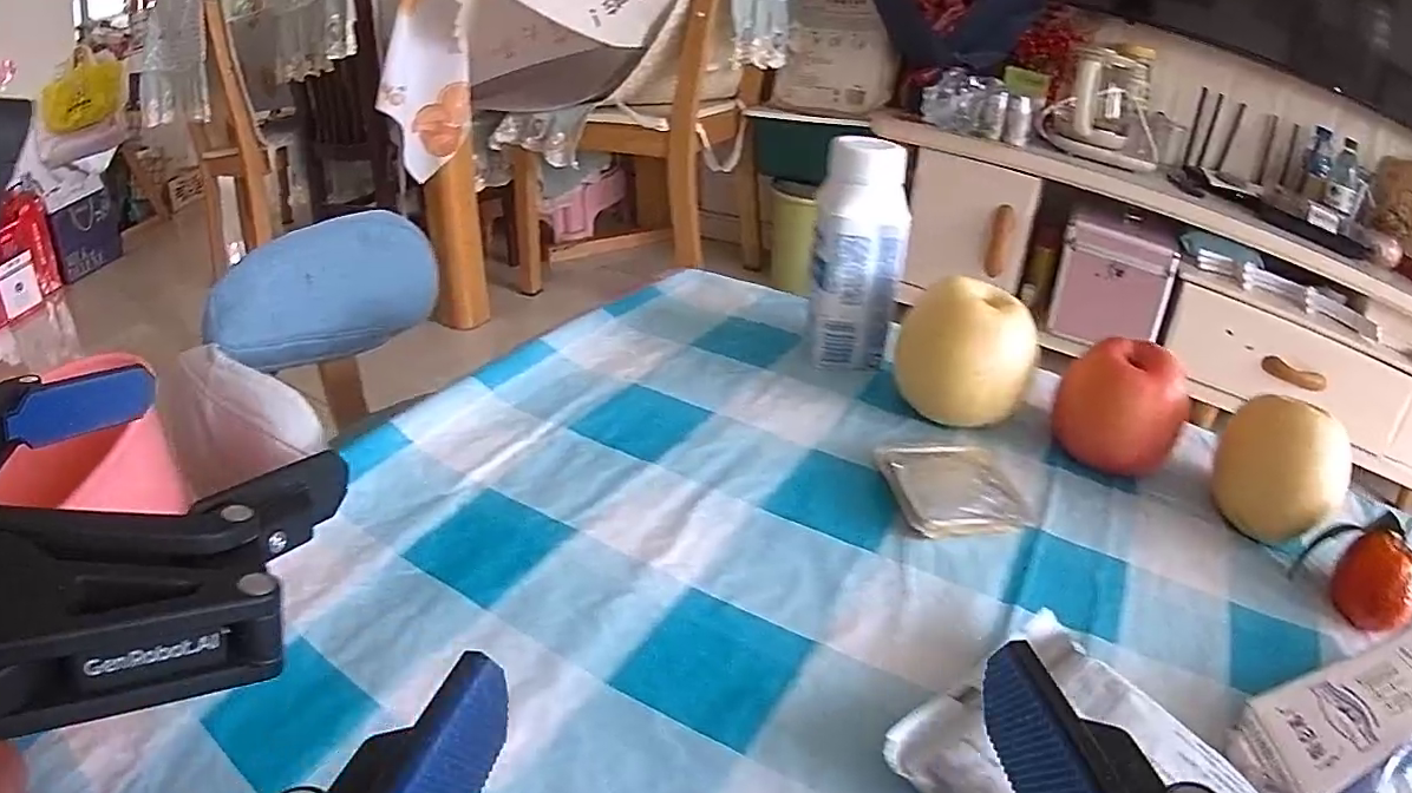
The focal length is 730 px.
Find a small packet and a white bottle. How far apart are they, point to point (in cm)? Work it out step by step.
Small packet: at (954, 491), depth ≈ 32.2 cm
White bottle: at (862, 225), depth ≈ 37.2 cm
Offset in the image plane ≈ 14.5 cm
Depth offset = 37.2 − 32.2 = 5.0 cm
Straight-line distance = √(offset in the image plane² + depth offset²) = √(14.5² + 5.0²) = 15.3 cm
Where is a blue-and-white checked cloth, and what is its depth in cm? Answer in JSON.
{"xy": [652, 512], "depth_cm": 31.3}
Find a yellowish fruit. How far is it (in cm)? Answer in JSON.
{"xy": [1282, 454], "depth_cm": 28.5}
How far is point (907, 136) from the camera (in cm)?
124.7
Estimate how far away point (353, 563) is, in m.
0.273
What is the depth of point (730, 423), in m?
0.374
